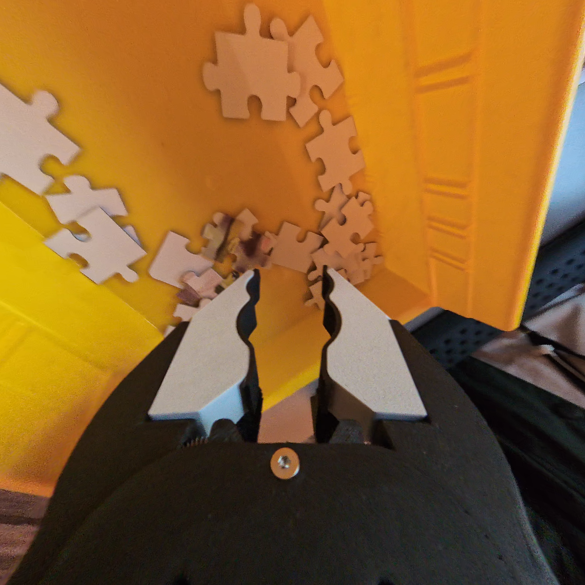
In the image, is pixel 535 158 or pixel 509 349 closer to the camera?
pixel 535 158

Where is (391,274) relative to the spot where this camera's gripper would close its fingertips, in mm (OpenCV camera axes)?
(88, -1, 63)

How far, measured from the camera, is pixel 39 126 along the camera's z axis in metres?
0.108

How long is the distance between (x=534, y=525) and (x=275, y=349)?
33.8 centimetres

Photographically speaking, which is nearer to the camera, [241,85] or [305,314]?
[241,85]

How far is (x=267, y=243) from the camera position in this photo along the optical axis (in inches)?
6.59

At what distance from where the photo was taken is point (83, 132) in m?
0.114

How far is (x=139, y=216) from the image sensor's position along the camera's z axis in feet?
0.451

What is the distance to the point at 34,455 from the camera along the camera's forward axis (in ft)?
0.277

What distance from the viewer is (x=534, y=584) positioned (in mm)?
39

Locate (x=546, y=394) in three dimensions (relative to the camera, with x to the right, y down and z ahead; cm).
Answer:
(31.4, 12.6, 30.4)

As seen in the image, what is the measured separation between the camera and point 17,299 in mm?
103

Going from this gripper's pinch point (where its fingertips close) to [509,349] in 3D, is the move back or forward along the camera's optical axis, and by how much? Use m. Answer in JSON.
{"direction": "forward", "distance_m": 0.188}

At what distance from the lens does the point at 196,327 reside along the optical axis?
0.091 metres

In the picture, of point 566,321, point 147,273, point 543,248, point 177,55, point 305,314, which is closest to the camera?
point 177,55

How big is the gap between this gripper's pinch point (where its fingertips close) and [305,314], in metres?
0.073

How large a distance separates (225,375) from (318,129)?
5.77 inches

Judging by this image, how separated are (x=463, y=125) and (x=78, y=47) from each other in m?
0.161

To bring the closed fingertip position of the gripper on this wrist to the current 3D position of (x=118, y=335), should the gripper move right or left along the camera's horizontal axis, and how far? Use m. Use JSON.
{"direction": "left", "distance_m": 0.100}

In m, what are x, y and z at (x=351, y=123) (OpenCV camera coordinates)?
(0.036, -0.103, 0.149)

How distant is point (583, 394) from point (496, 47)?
0.402 meters

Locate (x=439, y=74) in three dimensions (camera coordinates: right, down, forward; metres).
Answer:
(0.058, -0.086, 0.096)

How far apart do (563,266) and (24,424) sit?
0.464m

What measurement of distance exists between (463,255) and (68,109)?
208 millimetres

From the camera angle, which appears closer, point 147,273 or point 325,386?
point 325,386

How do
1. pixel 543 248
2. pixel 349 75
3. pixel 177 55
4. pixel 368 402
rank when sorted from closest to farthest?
pixel 368 402 < pixel 177 55 < pixel 349 75 < pixel 543 248

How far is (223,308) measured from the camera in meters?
0.100
